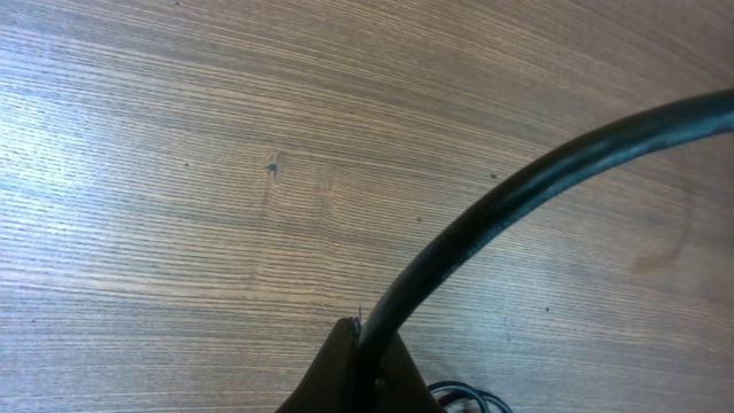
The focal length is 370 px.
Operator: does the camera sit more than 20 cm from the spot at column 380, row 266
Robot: yes
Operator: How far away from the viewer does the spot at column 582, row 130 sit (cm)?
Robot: 32.1 cm
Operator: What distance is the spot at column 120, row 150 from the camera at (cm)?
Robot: 20.8 cm
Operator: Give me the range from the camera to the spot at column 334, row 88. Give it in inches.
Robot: 9.9 in
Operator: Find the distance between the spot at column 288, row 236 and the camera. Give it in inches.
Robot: 9.3 in
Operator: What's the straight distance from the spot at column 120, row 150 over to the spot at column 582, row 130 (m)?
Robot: 0.346 m
